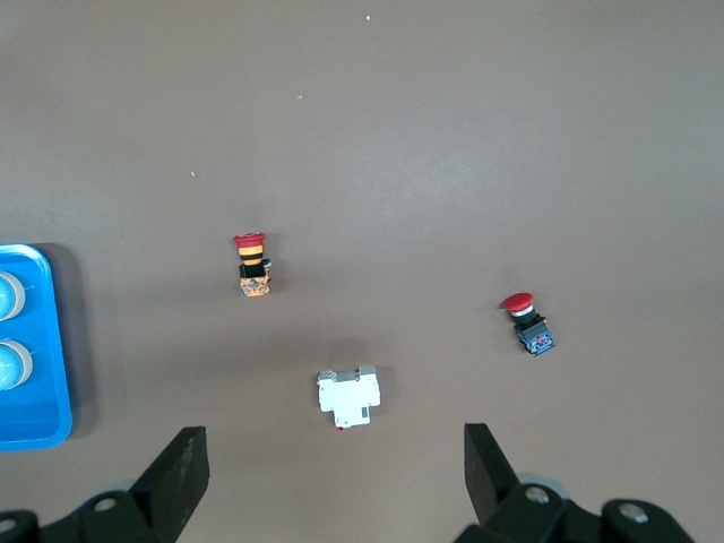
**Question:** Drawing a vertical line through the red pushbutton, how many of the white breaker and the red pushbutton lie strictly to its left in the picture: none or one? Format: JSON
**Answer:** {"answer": "one"}

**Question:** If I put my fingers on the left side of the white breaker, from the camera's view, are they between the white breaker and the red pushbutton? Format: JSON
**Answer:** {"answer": "no"}

